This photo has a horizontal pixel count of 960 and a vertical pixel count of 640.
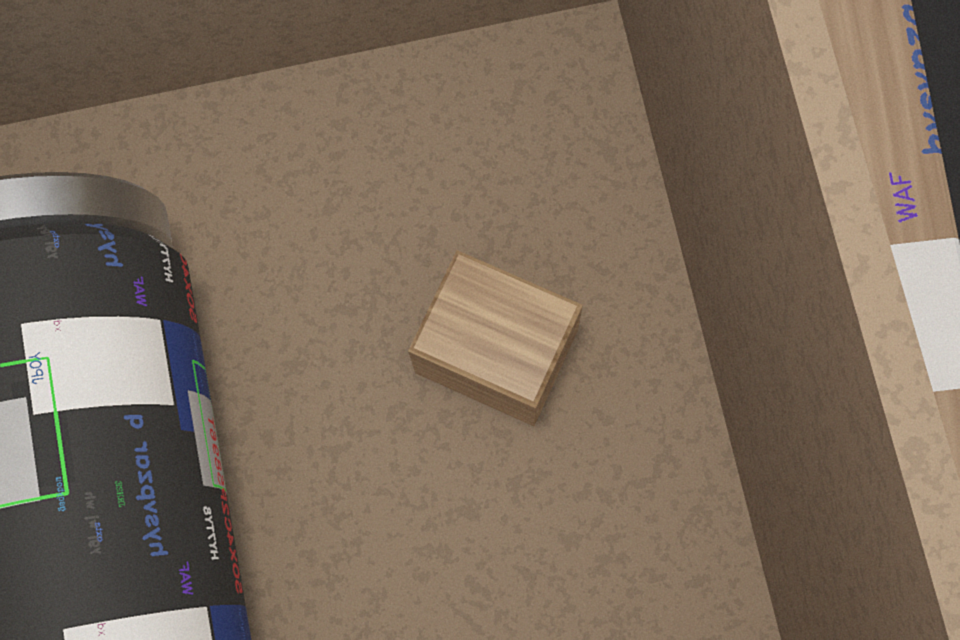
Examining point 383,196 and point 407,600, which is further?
point 383,196

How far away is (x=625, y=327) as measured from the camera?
454mm

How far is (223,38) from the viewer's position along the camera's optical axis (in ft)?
1.472

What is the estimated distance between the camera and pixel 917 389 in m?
0.278

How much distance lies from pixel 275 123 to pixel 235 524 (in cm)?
13.1

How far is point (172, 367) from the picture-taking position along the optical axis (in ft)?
1.273

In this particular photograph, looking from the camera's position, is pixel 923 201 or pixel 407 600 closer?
pixel 407 600

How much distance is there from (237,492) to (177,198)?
0.322 feet

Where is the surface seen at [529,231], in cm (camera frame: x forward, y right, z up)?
(46.2, 1.6, 2.8)

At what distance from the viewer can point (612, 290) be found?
45.7cm

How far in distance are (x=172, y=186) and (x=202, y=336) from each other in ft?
0.169

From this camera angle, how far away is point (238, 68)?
47.1 cm

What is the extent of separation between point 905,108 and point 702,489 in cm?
14.4

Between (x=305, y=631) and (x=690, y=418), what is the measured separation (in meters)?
0.134

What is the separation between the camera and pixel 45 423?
36.2cm

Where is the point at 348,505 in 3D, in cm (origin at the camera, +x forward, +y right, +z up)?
(44.2, -4.0, -5.7)

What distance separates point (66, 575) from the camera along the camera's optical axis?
0.352 meters

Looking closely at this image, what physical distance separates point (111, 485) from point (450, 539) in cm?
11.6

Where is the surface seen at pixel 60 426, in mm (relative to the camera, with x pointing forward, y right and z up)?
(362, -105, -27)

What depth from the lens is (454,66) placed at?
47.6cm
